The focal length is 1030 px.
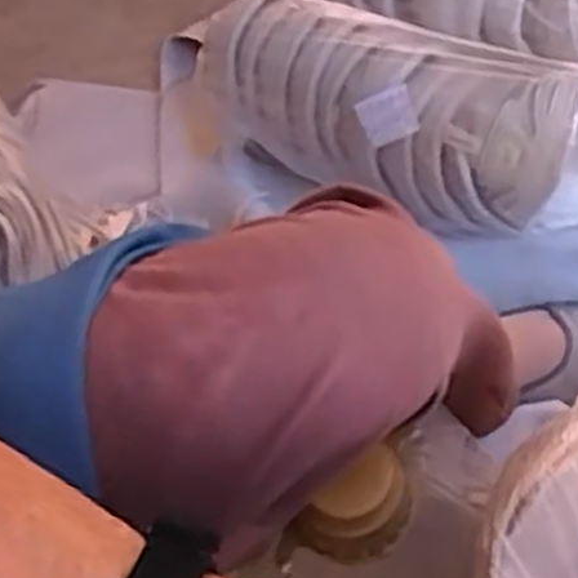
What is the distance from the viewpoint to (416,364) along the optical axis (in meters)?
0.398

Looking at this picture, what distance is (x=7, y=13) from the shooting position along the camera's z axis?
4.019 feet

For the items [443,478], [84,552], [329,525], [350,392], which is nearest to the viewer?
[84,552]

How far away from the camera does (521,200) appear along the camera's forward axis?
0.834 meters

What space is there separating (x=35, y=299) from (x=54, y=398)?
0.047 meters

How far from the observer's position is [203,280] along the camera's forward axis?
0.401 m

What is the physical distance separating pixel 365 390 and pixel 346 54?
53.1 centimetres

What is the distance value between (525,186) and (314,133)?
19.5cm

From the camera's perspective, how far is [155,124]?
108.2 centimetres

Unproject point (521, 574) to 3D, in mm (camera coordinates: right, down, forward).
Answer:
(86, 106, 384)

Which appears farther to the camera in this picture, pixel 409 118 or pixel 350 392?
pixel 409 118

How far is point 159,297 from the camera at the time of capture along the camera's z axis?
0.405 metres

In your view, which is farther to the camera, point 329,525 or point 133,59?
point 133,59

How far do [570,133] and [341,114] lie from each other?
20.2 cm

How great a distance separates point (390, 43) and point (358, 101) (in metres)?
0.058

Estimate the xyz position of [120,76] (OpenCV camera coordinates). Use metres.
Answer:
(-0.186, -0.235, 1.148)

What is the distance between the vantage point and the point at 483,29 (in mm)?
865

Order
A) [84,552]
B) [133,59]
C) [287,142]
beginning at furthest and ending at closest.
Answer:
1. [133,59]
2. [287,142]
3. [84,552]

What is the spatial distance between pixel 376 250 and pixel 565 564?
13.5cm

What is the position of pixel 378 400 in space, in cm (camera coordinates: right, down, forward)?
(3.5, 4.3, 39.9)

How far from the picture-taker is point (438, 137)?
2.693ft

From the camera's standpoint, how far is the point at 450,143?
0.817m

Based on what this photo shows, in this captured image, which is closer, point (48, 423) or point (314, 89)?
point (48, 423)
